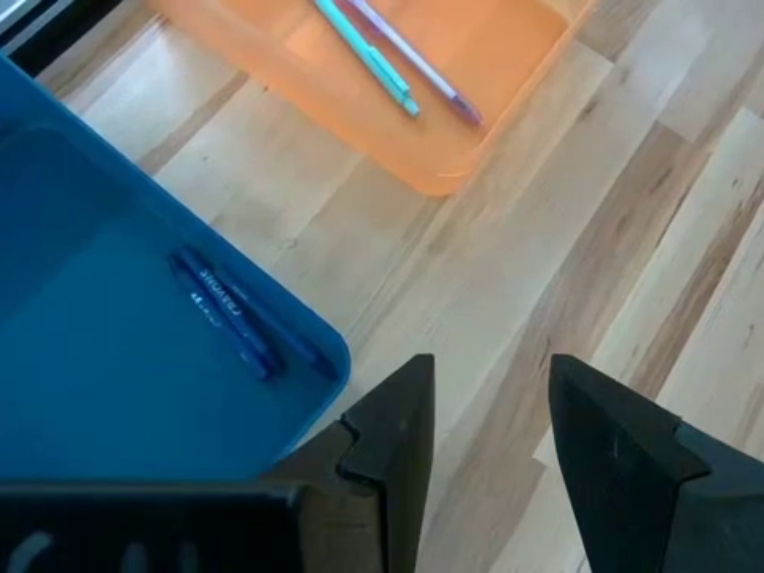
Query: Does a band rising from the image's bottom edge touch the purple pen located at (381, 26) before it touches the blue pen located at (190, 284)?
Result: no
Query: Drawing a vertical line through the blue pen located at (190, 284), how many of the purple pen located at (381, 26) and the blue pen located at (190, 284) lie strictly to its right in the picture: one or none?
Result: one
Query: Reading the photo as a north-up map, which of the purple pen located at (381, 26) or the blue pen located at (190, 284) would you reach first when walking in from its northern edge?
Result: the purple pen
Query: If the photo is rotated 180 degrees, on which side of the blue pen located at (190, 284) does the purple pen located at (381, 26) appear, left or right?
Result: left
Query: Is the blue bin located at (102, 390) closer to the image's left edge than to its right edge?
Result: yes
